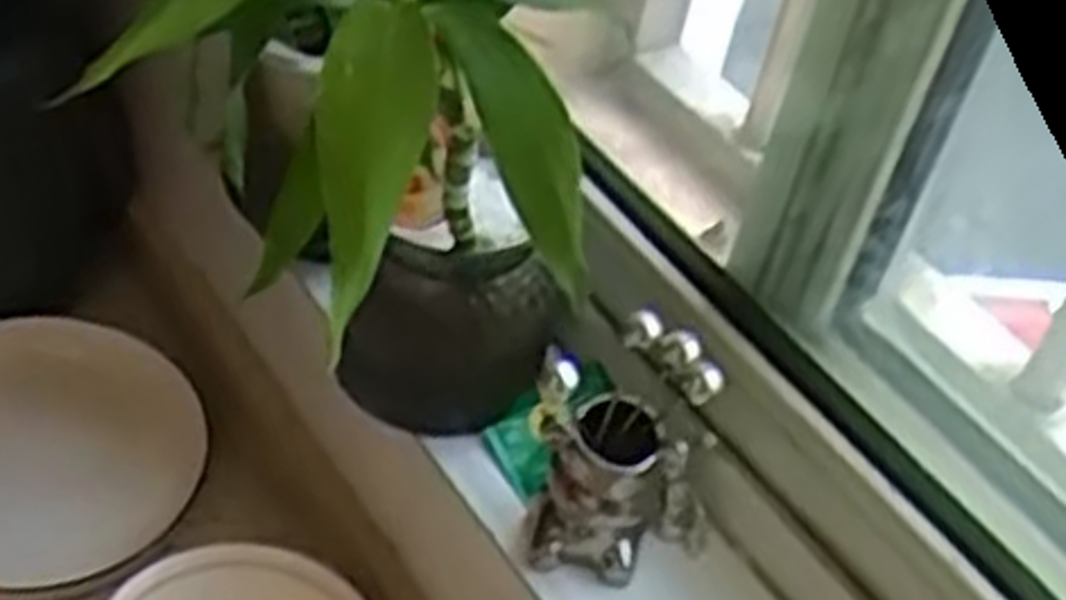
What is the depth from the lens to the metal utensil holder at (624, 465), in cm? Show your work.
Edge pixels: (645, 310), (601, 581)
Actual size across the line of sight ≈ 11.9 cm
Size in the image = √((645 − 601)² + (581 − 310)²) = 275 px
Focal length ≈ 1510 px
Depth = focal length × actual size / size in the image = 1510 × 11.9 / 275 = 65.3 cm
